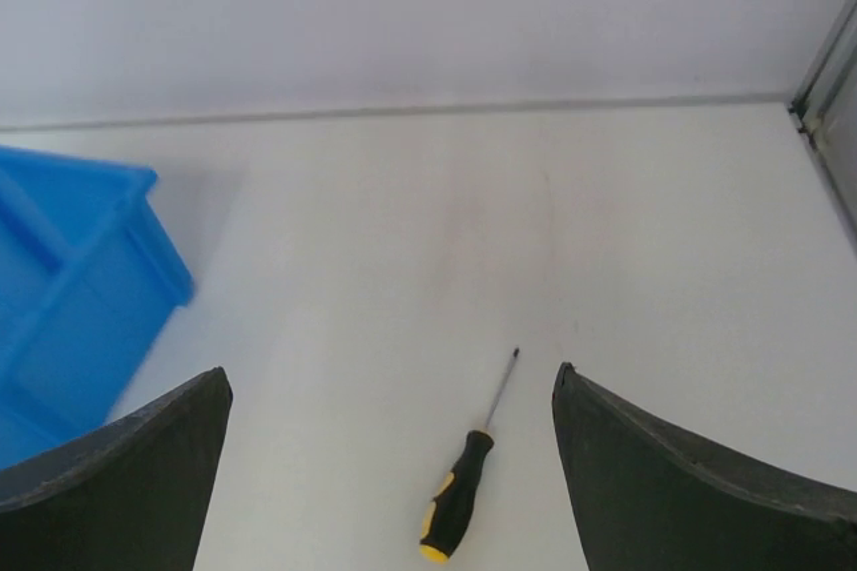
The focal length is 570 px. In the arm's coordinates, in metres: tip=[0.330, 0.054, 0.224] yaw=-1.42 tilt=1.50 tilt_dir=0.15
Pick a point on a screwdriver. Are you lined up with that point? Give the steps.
Screwdriver: pixel (450, 506)
Going straight down, the gripper lands at: (434, 553)
Offset right in the image ≈ 0.010 m
Offset up in the image ≈ 0.025 m
Image right, in the arm's axes = (cos(yaw), sin(yaw)) = (cos(-1.42), sin(-1.42)) = (0.150, -0.989)
Image up, in the arm's axes = (-sin(yaw), cos(yaw)) = (0.989, 0.150)
Move = offset right × image right + offset up × image up = 0.010 × (0.150, -0.989) + 0.025 × (0.989, 0.150) = (0.026, -0.006) m
Target = tip + move = (0.330, 0.054) + (0.026, -0.006) = (0.356, 0.048) m
Distance to move = √(0.026² + (-0.006)²) = 0.027 m
Lined up (within 0.02 m)? 0.027 ≥ 0.02, so no
